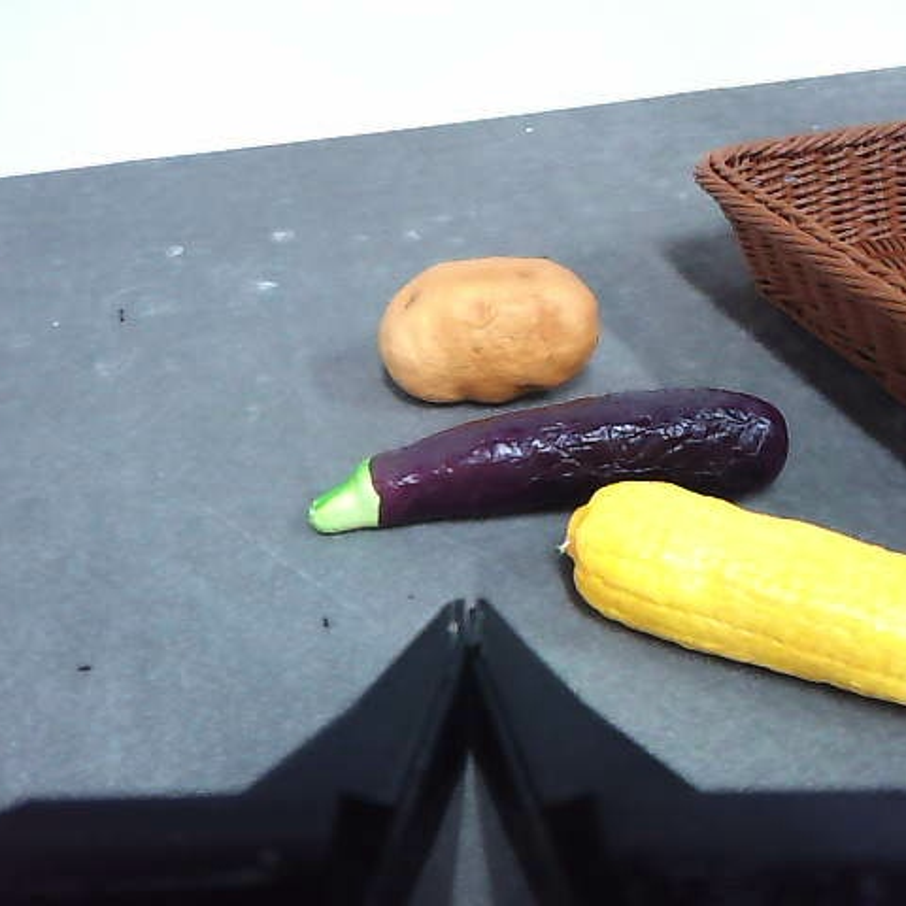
Trimming the picture strip by strip from its bottom, does the corn at (803, 597) survive longer than the eggplant at (576, 455)?
no
If this photo were mirrored left-to-right, would the eggplant at (576, 455) appear on the left or right of the corn at (803, 597)?
right
